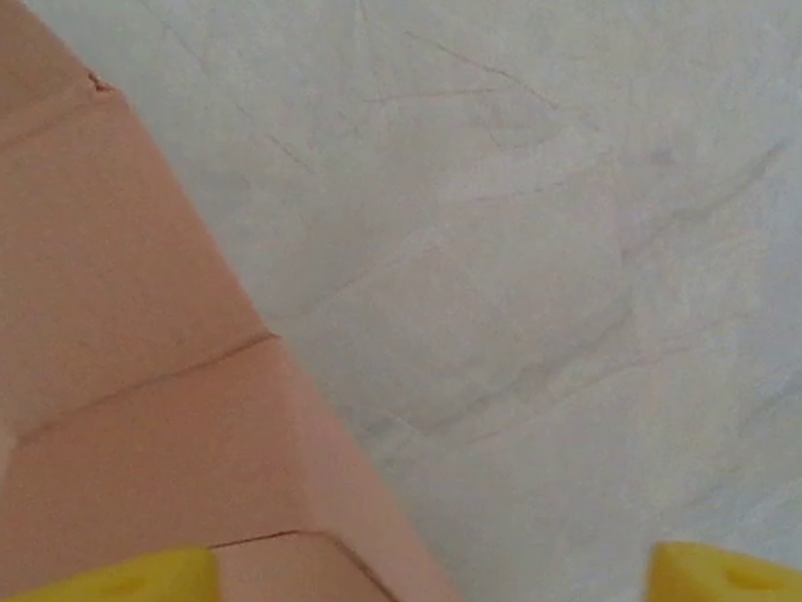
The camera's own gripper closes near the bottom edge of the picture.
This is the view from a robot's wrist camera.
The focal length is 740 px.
How far are the pincers' tips from the paper box near (x=63, y=374) (cm)? Leave out the unit.
Answer: 8.5
